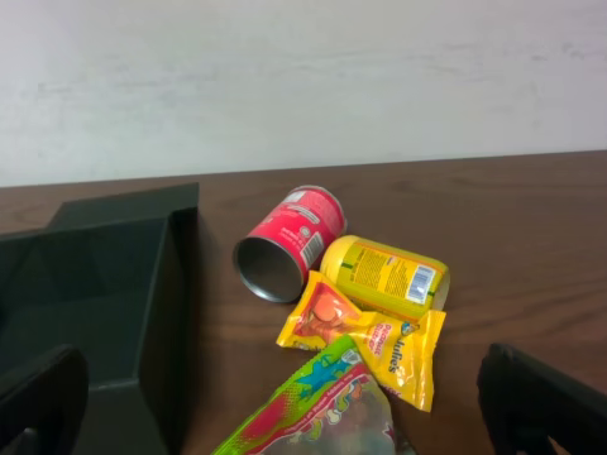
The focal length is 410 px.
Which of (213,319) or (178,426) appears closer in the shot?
(178,426)

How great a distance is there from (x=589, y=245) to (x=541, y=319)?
0.429ft

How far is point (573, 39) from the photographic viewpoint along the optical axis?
20.53 inches

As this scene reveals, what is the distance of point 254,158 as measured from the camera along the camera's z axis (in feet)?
2.034

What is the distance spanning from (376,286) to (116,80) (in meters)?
0.488

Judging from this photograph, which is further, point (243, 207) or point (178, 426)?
point (243, 207)

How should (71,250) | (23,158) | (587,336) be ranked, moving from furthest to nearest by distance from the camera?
(23,158), (71,250), (587,336)

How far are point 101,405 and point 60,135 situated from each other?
1.795 feet

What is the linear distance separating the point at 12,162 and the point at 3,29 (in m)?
0.208

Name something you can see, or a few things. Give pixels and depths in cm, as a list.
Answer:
- red can (283, 240): 33.7 cm

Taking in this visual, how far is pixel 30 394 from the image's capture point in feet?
0.235

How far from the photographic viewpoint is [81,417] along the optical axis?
0.091 meters

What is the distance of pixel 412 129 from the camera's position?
58.7cm

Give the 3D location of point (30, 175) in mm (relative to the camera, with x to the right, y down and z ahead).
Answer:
(-457, -88, 655)

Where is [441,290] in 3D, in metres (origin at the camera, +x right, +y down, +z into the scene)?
(0.101, 0.046, 0.308)

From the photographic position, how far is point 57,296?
1.233 feet

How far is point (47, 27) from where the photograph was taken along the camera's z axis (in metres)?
0.539

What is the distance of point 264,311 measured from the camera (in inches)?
14.11
